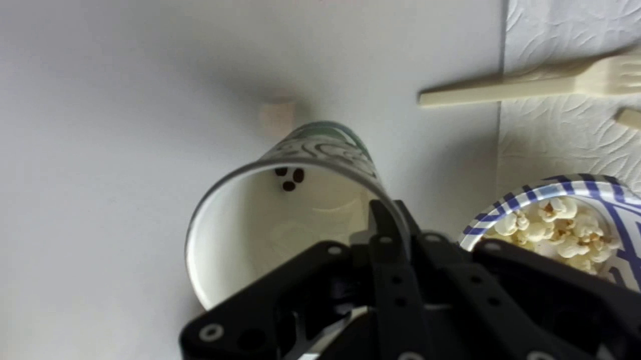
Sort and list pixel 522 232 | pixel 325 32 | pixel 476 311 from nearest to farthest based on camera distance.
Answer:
1. pixel 476 311
2. pixel 325 32
3. pixel 522 232

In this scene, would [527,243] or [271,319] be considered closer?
[271,319]

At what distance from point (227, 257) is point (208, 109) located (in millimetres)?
122

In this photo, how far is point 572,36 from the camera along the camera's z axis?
21.6 cm

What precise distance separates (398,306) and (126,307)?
323 mm

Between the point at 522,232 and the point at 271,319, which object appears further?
the point at 522,232

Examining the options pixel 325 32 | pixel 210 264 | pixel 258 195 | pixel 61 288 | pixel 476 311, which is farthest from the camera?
pixel 61 288

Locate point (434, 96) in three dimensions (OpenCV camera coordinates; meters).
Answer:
(0.070, -0.054, 0.232)

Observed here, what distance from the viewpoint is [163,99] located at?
0.251m

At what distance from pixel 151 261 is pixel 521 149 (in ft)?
0.973

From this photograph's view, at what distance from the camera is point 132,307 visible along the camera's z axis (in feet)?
1.086

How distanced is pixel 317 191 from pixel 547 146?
6.08 inches

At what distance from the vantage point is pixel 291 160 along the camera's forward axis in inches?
5.37

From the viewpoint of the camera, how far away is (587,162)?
0.244 m

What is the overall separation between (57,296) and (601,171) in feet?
1.469

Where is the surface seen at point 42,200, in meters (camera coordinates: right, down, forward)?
(-0.223, 0.015, 0.292)

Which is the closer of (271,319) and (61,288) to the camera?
(271,319)

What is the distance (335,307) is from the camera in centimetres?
12.3

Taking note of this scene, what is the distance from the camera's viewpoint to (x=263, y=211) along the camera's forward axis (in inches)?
7.93

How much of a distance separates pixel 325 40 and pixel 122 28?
0.129 m

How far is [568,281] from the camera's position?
0.337 ft

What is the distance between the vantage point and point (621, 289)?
0.330 feet

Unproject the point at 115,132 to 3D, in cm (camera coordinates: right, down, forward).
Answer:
(-14.9, -3.6, 26.3)
